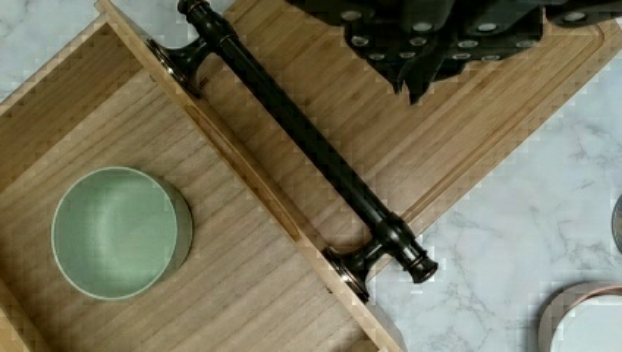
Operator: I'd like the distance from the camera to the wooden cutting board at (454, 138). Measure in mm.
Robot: 437 millimeters
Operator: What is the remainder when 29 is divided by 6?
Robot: The remainder is 5, because 6 times 4 is 24 and 29 minus 24 is 5.
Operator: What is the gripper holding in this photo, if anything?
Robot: Nothing
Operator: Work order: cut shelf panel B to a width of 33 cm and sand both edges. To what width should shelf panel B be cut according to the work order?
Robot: 33 cm
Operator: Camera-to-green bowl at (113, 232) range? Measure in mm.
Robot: 430 millimeters
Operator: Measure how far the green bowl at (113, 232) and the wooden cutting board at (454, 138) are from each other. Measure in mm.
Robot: 337 millimeters
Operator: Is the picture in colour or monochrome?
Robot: Colour
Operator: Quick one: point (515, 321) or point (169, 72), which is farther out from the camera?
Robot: Point (515, 321)
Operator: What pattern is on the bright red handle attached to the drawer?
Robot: The handle is black, not red
